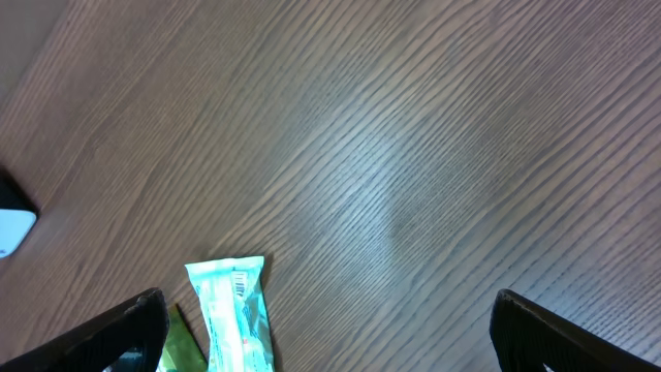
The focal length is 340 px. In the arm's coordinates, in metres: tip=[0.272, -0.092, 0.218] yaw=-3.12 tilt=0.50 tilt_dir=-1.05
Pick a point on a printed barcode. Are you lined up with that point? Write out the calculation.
Printed barcode: at (240, 275)
Going straight down, the gripper lands at: (389, 223)
Gap right in the picture ≈ -0.144 m
Gap up in the picture ≈ -0.054 m
Picture right, in the arm's axes = (cos(yaw), sin(yaw)) = (cos(-3.12), sin(-3.12)) = (-1.000, -0.022)
Picture up, in the arm's axes = (-sin(yaw), cos(yaw)) = (0.022, -1.000)
Move = gap right * picture right + gap up * picture up = -0.144 * (-1.000, -0.022) + (-0.054) * (0.022, -1.000) = (0.143, 0.057) m
Goal = tip + move = (0.272, -0.092) + (0.143, 0.057) = (0.415, -0.035) m
Length of the move = sqrt(0.143^2 + 0.057^2) = 0.154 m
Lined up (within 0.02 m)? 0.154 >= 0.02, so no
